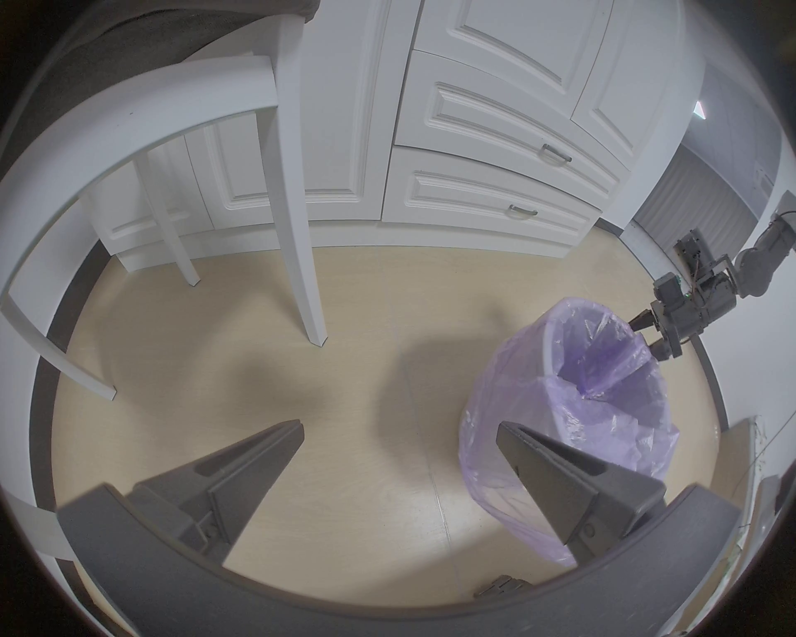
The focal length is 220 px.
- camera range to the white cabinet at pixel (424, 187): 43.6 cm
